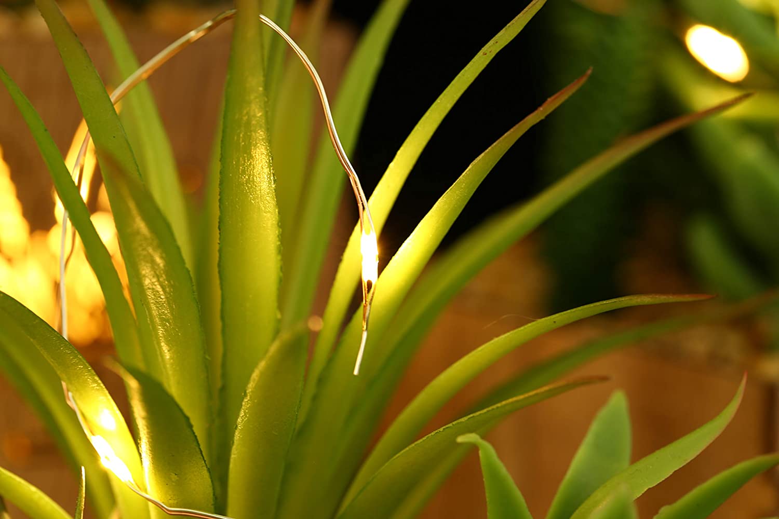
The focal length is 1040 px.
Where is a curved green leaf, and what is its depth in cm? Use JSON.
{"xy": [481, 255], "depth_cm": 13.2}
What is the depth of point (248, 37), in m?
0.11
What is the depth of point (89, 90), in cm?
11.3
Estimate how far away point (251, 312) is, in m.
0.12
